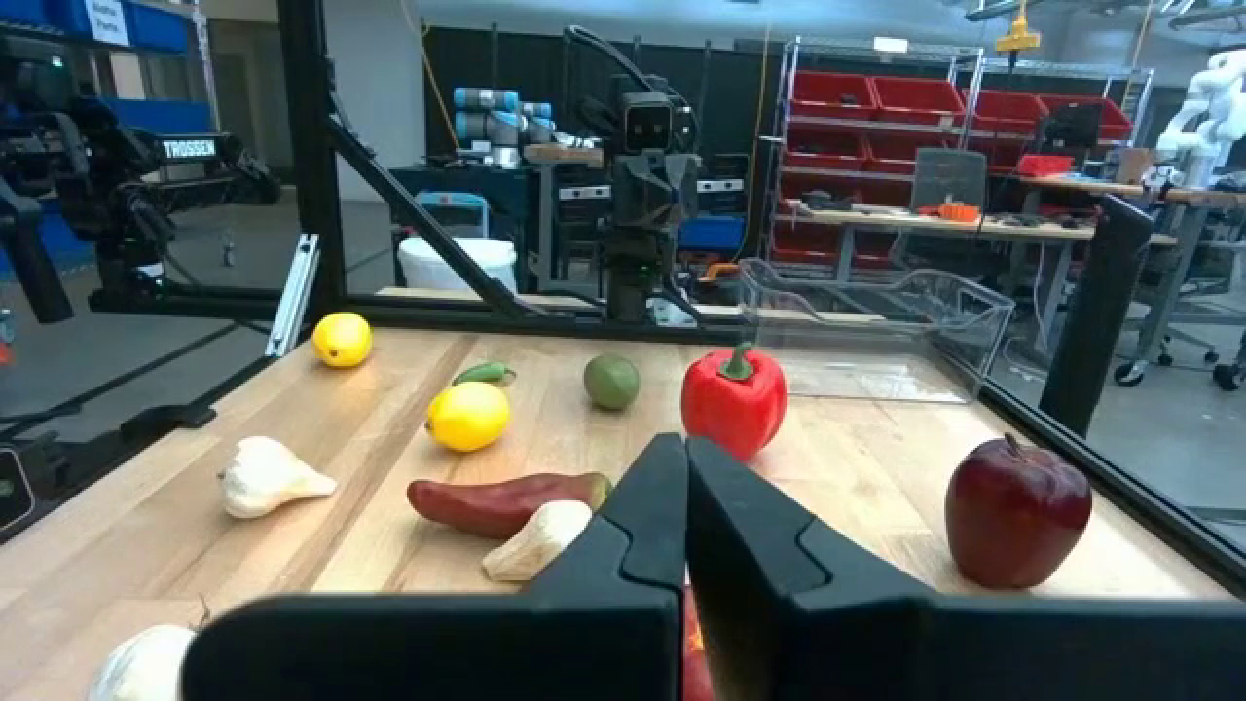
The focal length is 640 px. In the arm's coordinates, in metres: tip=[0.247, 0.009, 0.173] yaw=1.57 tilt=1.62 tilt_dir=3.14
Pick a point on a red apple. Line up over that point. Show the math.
Red apple: at (1019, 493)
Where the gripper would land: below the picture
Error right in the picture ≈ 0.208 m
Error up in the picture ≈ 0.205 m
Picture right, in the arm's axes = (cos(yaw), sin(yaw)) = (cos(1.57), sin(1.57)) = (0.001, 1.000)
Picture up, in the arm's axes = (-sin(yaw), cos(yaw)) = (-1.000, 0.001)
Move = error right × picture right + error up × picture up = 0.208 × (0.001, 1.000) + 0.205 × (-1.000, 0.001) = (-0.205, 0.208) m
Target = tip + move = (0.247, 0.009) + (-0.205, 0.208) = (0.042, 0.217) m
Length of the move = √((-0.205)² + 0.208²) = 0.292 m
Lined up before the move (within 0.02 m)? 0.292 ≥ 0.02, so no
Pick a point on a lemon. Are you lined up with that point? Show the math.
Lemon: at (470, 409)
Where the gripper would land: below the picture
Error right in the picture ≈ -0.122 m
Error up in the picture ≈ 0.335 m
Picture right, in the arm's axes = (cos(yaw), sin(yaw)) = (cos(1.57), sin(1.57)) = (0.001, 1.000)
Picture up, in the arm's axes = (-sin(yaw), cos(yaw)) = (-1.000, 0.001)
Move = error right × picture right + error up × picture up = -0.122 × (0.001, 1.000) + 0.335 × (-1.000, 0.001) = (-0.335, -0.122) m
Target = tip + move = (0.247, 0.009) + (-0.335, -0.122) = (-0.088, -0.113) m
Length of the move = √((-0.335)² + (-0.122)²) = 0.357 m
Lined up (within 0.02 m)? 0.357 ≥ 0.02, so no
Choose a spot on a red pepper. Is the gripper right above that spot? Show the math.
Red pepper: at (732, 402)
Where the gripper would land: below the picture
Error right in the picture ≈ 0.071 m
Error up in the picture ≈ 0.334 m
Picture right, in the arm's axes = (cos(yaw), sin(yaw)) = (cos(1.57), sin(1.57)) = (0.001, 1.000)
Picture up, in the arm's axes = (-sin(yaw), cos(yaw)) = (-1.000, 0.001)
Move = error right × picture right + error up × picture up = 0.071 × (0.001, 1.000) + 0.334 × (-1.000, 0.001) = (-0.334, 0.071) m
Target = tip + move = (0.247, 0.009) + (-0.334, 0.071) = (-0.087, 0.080) m
Length of the move = √((-0.334)² + 0.071²) = 0.341 m
Lined up (within 0.02 m)? 0.341 ≥ 0.02, so no
